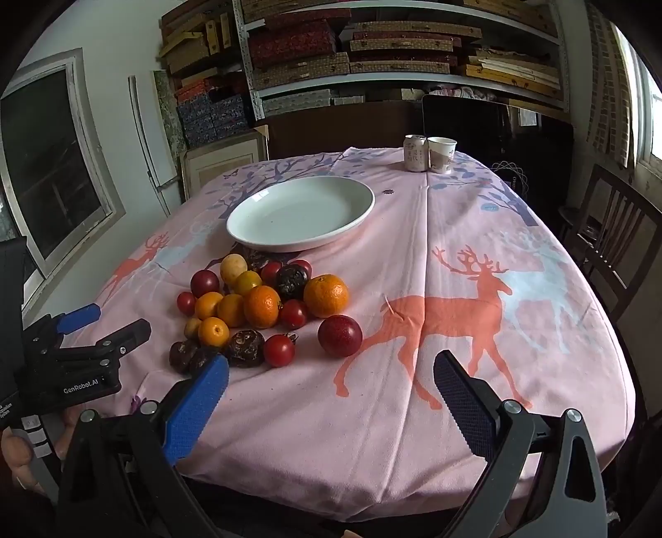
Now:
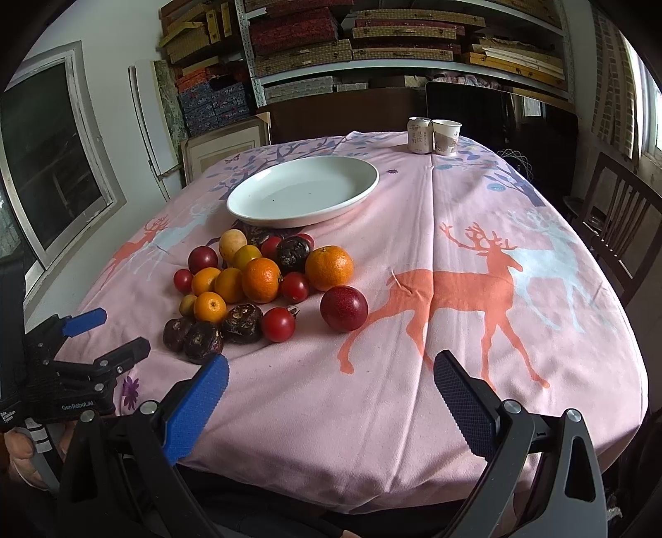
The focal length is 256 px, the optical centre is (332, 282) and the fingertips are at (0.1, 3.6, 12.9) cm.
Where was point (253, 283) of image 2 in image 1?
[255, 310]
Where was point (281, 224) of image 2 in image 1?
[279, 249]
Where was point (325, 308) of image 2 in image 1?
[322, 336]
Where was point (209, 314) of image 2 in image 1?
[213, 339]
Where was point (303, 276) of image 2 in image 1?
[301, 303]
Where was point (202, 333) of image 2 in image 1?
[207, 357]
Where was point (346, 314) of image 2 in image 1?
[341, 341]
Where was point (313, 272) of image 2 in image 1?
[311, 300]
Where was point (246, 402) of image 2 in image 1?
[249, 422]
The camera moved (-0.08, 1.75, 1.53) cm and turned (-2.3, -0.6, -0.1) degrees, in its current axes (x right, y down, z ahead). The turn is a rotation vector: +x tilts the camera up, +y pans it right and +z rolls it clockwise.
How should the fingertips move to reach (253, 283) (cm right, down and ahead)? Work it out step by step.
In image 1: (255, 310)
Lens distortion: too large to triangulate
Depth ≈ 23.6 cm
Right of the camera ≈ -7.5 cm
Down from the camera ≈ 0.1 cm
Offset = (right, down, depth) - fingertips = (-7.5, 0.1, 23.6) - (0.1, 3.6, 12.9) = (-7.6, -3.5, 10.7) cm
If I closed now, would that point be between the fingertips? no
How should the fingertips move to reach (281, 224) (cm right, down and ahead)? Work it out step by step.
In image 1: (279, 249)
Lens distortion: too large to triangulate
Depth ≈ 32.6 cm
Right of the camera ≈ -6.8 cm
Down from the camera ≈ -7.6 cm
Offset = (right, down, depth) - fingertips = (-6.8, -7.6, 32.6) - (0.1, 3.6, 12.9) = (-6.9, -11.2, 19.7) cm
If I closed now, would that point be between the fingertips? no
